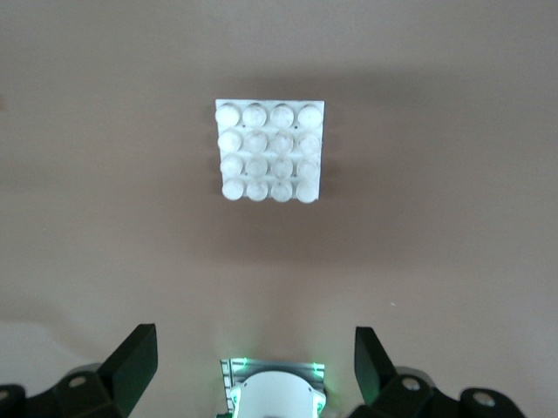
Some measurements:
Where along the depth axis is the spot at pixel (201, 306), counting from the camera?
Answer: 22.6 inches
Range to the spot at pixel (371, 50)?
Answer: 14.4 inches
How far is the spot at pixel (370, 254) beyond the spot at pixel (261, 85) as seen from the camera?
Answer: 4.0 inches
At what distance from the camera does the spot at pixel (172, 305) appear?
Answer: 22.9 inches
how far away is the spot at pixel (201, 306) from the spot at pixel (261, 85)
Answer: 14.8 inches
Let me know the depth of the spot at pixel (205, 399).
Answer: 28.1 inches
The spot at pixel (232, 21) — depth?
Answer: 14.2 inches
